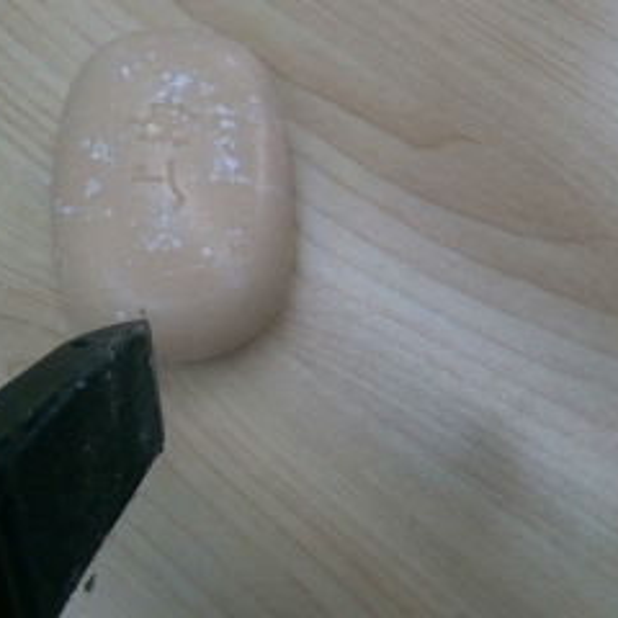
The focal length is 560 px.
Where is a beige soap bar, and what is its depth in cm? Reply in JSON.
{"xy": [171, 168], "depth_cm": 13.1}
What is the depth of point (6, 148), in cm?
15.9
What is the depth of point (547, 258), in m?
0.162
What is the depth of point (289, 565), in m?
0.133
